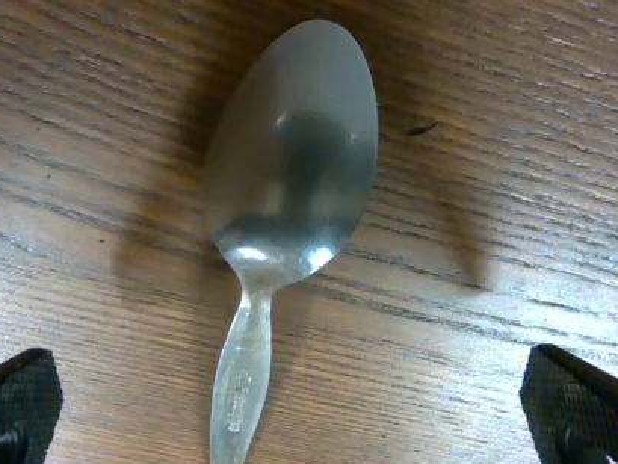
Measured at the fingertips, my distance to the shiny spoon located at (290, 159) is 43 millimeters.
